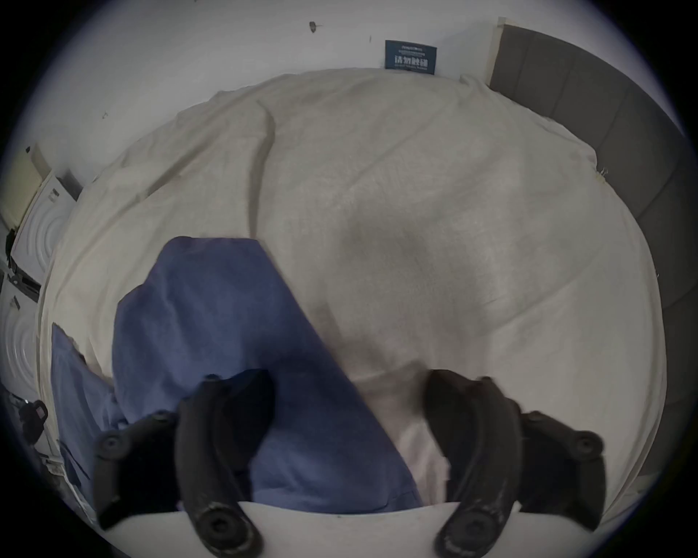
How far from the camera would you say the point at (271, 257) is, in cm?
Around 11.4cm.
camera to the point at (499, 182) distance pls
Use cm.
I'd say 13.2cm.
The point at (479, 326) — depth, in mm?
Roughly 95mm from the viewpoint.
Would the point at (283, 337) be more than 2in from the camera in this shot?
yes
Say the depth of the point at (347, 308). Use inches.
Approximately 4.0in.
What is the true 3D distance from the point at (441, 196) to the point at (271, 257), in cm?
Around 12.0cm, point to point.
